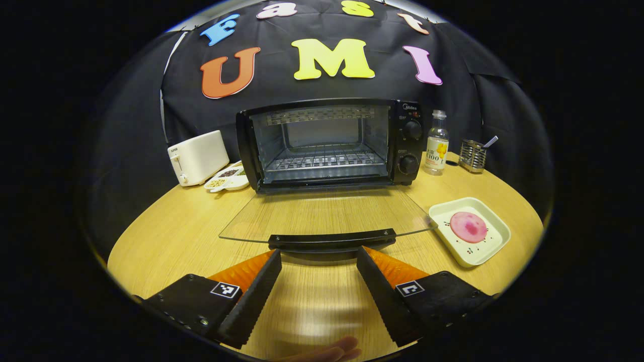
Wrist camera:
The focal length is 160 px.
Query: How far away does the spot at pixel (365, 174) sit from the point where this was shot?
A. 31.9 in
B. 19.5 in
C. 12.0 in
Result: C. 12.0 in
Query: Next: the white toaster at pixel (197, 157) or the black handle at pixel (332, 240), which is closer to the camera?
A. the black handle
B. the white toaster
Result: A. the black handle
Query: Compare the spot at pixel (426, 231) with the spot at pixel (413, 121): which one is closer to the camera?
A. the spot at pixel (413, 121)
B. the spot at pixel (426, 231)
Result: B. the spot at pixel (426, 231)
Query: is the spot at pixel (407, 177) behind the spot at pixel (209, 259) depth-wise
A. No
B. Yes
Result: B. Yes
Query: depth of the spot at pixel (197, 121) relative to the spot at pixel (380, 136), how much more
A. 5.3 in
B. 8.8 in
Result: B. 8.8 in
